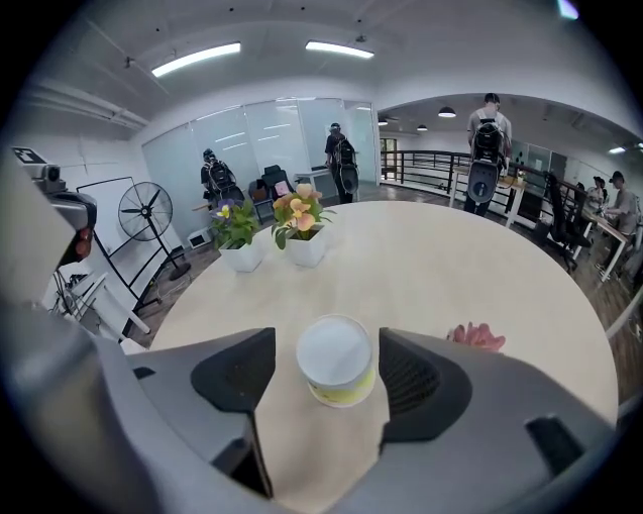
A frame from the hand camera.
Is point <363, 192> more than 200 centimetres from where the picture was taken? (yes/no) Yes.
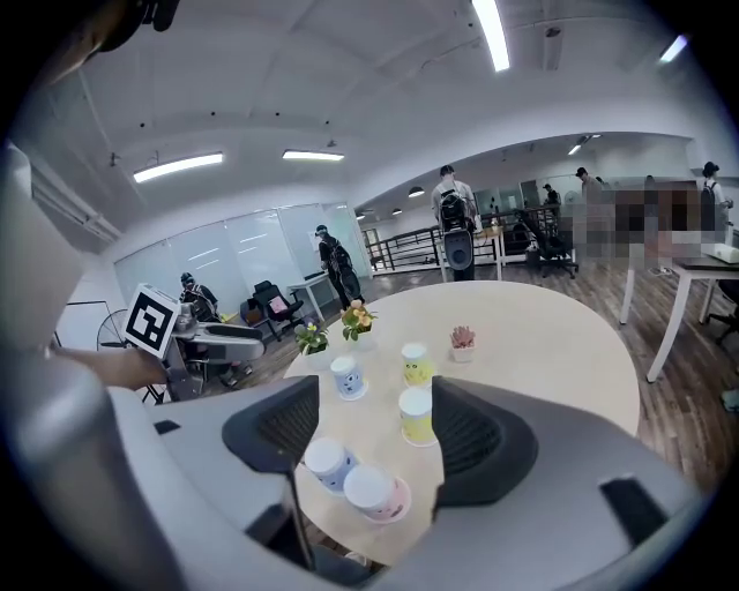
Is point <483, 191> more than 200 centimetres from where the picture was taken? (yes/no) Yes.
